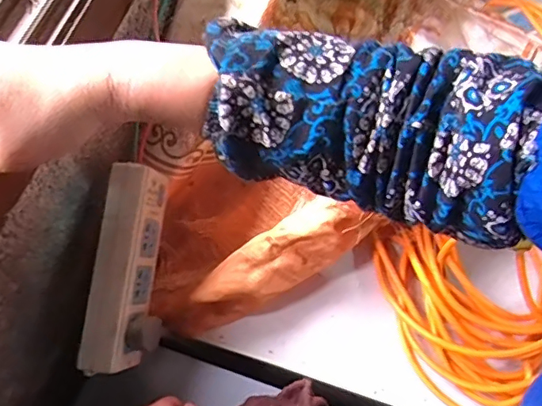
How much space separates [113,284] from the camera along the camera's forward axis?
1.492 feet

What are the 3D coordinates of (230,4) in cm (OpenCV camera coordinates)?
(-3.8, -19.3, 50.5)

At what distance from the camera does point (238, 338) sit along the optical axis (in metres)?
0.53

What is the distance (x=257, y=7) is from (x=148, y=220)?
22.4 cm

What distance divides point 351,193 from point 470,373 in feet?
0.86

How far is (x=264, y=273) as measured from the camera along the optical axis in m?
0.49

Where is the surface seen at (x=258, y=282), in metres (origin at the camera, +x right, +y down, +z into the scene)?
(-0.011, 0.075, 0.490)

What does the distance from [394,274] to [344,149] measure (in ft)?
0.81

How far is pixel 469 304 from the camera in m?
0.50

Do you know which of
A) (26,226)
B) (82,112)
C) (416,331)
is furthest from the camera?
(416,331)

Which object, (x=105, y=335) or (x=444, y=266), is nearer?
(x=105, y=335)

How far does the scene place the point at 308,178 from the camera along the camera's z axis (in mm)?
343

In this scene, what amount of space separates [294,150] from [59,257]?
0.27 meters

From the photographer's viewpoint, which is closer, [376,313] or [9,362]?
[9,362]

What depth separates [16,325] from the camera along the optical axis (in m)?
0.44

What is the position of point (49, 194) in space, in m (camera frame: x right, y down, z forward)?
(-0.174, -0.007, 0.426)

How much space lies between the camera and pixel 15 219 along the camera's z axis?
393mm

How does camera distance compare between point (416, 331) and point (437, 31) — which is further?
point (437, 31)

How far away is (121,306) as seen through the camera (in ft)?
1.49

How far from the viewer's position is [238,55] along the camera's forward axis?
302 millimetres

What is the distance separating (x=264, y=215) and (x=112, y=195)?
17.0 centimetres

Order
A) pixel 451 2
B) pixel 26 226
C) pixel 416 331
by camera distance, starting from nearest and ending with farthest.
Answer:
pixel 26 226
pixel 416 331
pixel 451 2

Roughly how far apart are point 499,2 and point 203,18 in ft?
1.44
